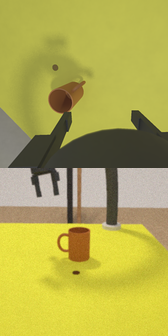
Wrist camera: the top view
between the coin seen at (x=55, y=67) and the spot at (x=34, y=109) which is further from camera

the spot at (x=34, y=109)

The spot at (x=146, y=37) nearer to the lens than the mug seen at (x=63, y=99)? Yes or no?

yes

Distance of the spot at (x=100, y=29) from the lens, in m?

around 0.268 m

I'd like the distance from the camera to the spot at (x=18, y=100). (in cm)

around 41.6 cm

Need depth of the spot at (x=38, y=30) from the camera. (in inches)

around 12.8 in

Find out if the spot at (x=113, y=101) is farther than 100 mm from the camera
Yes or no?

yes

